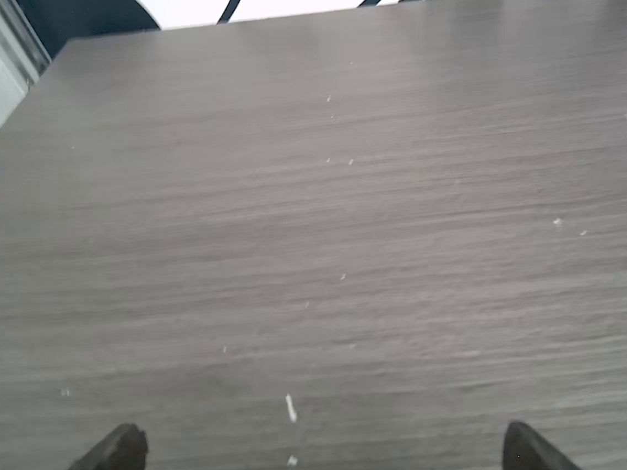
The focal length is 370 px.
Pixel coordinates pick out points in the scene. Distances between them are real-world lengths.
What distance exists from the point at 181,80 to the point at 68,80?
0.120 metres

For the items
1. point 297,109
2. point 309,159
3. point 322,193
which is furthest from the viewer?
point 297,109

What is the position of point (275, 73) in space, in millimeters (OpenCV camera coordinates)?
(-34, -135, 331)

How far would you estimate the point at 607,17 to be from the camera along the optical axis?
0.334m

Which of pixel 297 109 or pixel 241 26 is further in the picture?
pixel 241 26

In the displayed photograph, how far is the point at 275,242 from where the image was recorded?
20.9 centimetres

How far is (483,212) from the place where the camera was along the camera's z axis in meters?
0.207

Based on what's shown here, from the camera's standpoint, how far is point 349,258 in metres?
0.197

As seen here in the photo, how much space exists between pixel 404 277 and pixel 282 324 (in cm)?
6.5

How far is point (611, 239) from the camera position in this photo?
187 mm

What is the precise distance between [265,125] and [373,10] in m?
0.209

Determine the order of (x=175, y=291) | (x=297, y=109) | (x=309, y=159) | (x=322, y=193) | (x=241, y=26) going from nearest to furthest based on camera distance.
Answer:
(x=175, y=291) < (x=322, y=193) < (x=309, y=159) < (x=297, y=109) < (x=241, y=26)

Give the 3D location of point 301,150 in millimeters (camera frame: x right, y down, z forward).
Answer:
(-8, -55, 259)

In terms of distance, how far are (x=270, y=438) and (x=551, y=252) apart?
0.158m

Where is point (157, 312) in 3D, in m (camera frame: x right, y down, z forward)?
(-0.079, 0.037, 0.189)

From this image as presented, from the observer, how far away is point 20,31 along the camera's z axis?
0.405 meters

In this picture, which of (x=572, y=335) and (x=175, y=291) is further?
(x=175, y=291)

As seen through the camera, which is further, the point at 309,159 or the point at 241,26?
the point at 241,26

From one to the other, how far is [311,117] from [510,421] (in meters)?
0.221

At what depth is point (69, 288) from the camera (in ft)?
0.674

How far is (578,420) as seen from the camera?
13.9cm

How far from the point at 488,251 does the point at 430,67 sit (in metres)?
0.183

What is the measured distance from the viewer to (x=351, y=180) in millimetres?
234
